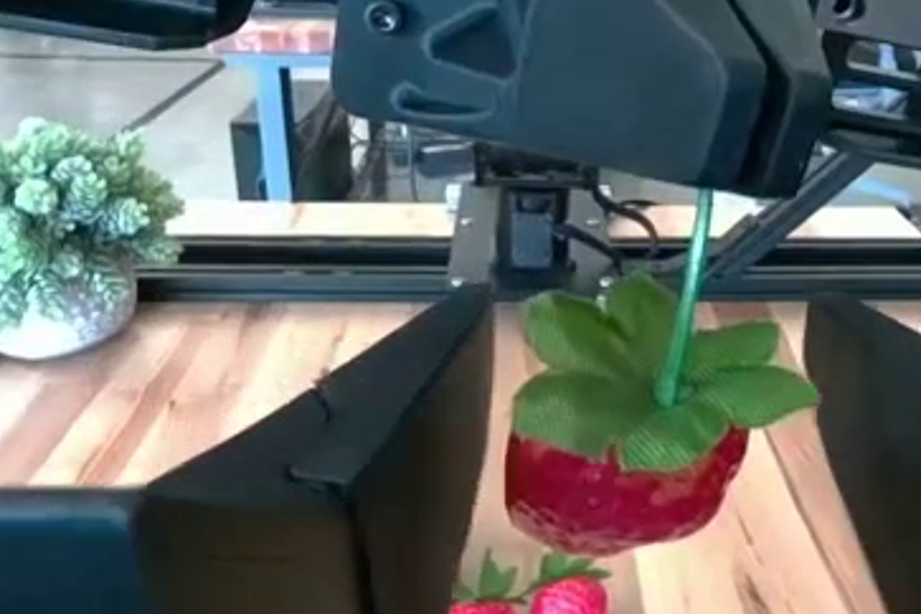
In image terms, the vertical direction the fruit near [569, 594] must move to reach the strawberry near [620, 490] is up.
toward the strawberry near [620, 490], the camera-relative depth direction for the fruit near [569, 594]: closer
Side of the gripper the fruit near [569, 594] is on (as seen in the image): left
